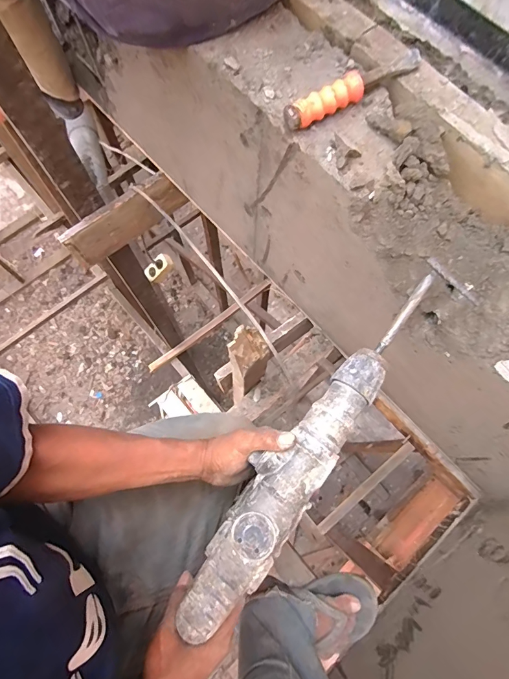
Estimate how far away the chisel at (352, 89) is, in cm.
48.3
